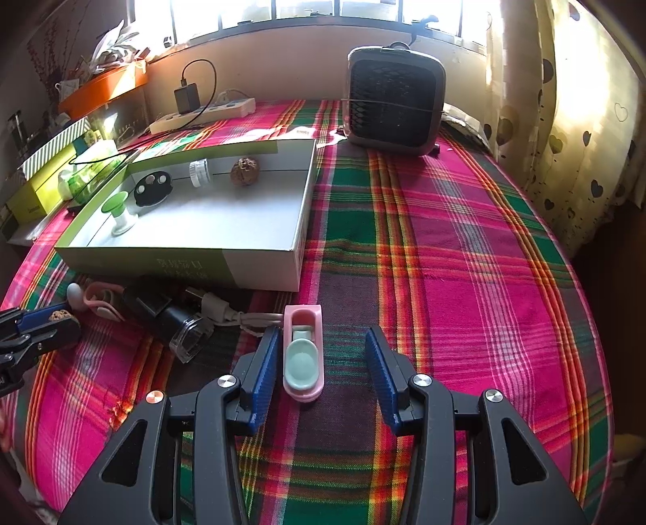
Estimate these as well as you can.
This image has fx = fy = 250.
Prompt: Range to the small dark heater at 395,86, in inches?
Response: It's about 8.0 in away.

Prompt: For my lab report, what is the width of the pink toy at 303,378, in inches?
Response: Around 0.7 in across.

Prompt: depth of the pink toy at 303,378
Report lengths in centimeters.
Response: That's 9.5 cm.

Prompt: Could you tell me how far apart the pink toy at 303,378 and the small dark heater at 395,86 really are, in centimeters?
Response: That's roughly 27.9 cm.

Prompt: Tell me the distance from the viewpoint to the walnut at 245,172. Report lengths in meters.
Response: Estimated at 0.204 m.

